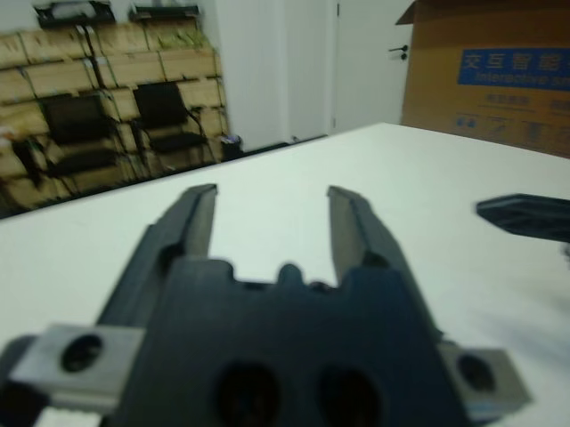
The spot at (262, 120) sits two hundred seventy-five centimetres from the camera.
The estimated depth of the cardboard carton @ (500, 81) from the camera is one hundred thirteen centimetres.
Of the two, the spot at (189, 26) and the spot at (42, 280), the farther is the spot at (189, 26).
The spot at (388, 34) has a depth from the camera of two hundred fifteen centimetres.
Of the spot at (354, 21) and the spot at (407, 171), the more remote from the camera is the spot at (354, 21).
